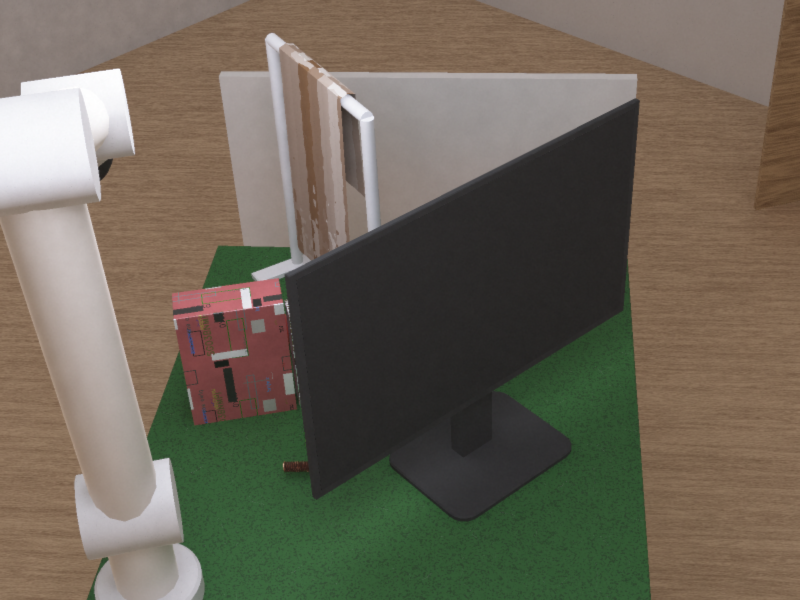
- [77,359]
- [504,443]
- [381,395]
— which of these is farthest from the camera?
[504,443]

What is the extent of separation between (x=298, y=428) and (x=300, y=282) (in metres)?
0.509

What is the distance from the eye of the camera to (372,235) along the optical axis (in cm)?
142.1

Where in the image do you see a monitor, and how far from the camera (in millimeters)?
(463, 320), 1603 millimeters

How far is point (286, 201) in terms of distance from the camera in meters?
2.070

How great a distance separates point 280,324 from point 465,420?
292 mm

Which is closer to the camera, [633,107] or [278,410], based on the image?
[633,107]

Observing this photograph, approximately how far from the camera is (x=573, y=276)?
1.720 metres

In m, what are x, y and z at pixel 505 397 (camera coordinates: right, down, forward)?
(0.155, 0.143, 1.860)

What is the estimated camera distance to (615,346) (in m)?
1.956

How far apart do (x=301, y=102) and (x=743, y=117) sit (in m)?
2.525

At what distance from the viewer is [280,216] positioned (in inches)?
94.95

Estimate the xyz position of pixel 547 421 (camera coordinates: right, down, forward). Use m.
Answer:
(0.213, 0.176, 1.830)

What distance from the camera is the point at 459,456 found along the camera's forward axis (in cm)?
176.7

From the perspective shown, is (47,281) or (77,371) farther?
(77,371)

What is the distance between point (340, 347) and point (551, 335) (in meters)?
0.395

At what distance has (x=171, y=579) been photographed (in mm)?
1562

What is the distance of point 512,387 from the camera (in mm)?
1892
